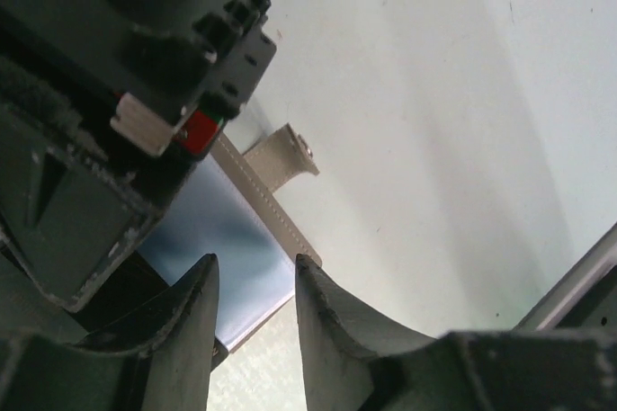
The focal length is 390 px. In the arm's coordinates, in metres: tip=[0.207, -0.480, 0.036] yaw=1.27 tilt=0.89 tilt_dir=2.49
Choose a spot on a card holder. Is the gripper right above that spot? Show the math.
Card holder: at (236, 225)
Spot straight below the gripper: (244, 258)
Error right in the picture ≈ -0.002 m
Error up in the picture ≈ 0.014 m
Picture right, in the arm's axes = (cos(yaw), sin(yaw)) = (cos(1.27), sin(1.27)) = (0.296, 0.955)
Picture up, in the arm's axes = (-sin(yaw), cos(yaw)) = (-0.955, 0.296)
Move = error right × picture right + error up × picture up = -0.002 × (0.296, 0.955) + 0.014 × (-0.955, 0.296) = (-0.014, 0.002) m
Target = tip + move = (0.207, -0.480) + (-0.014, 0.002) = (0.193, -0.478) m
Length of the move = √((-0.014)² + 0.002²) = 0.014 m
Lined up (within 0.02 m)? 0.014 < 0.02, so yes
